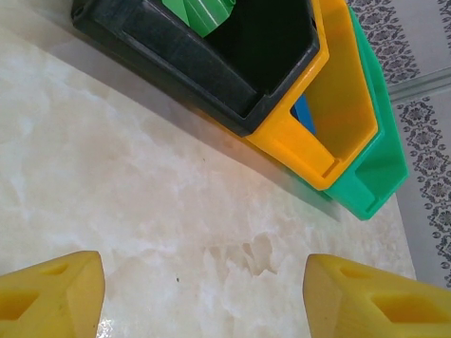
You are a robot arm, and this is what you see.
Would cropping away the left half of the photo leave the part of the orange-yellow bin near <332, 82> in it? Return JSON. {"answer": "yes"}
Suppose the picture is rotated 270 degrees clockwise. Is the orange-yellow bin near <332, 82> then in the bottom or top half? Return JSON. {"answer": "top"}
